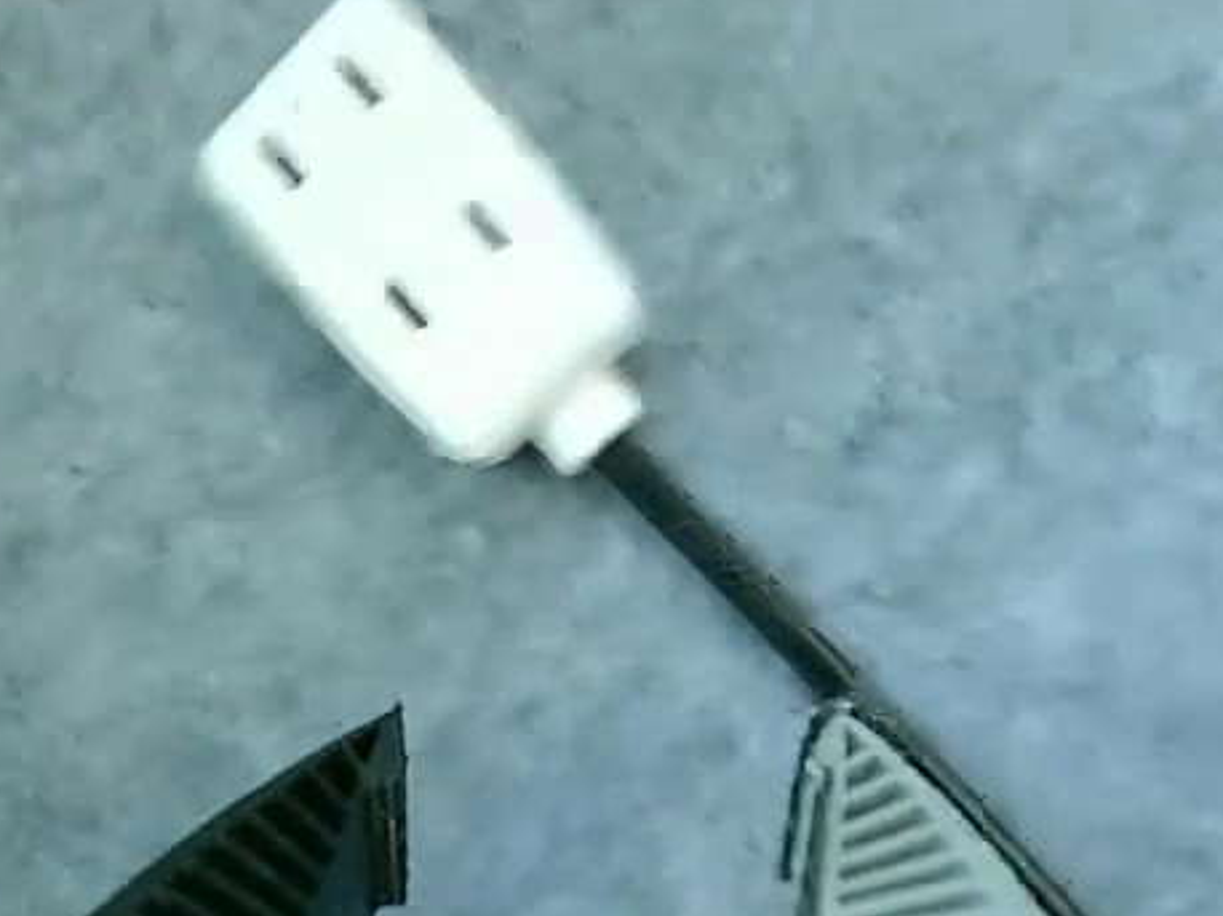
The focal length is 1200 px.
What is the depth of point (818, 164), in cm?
14.0
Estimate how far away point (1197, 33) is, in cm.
12.9
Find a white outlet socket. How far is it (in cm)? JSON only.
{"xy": [420, 222], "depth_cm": 13.5}
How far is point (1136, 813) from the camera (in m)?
0.136
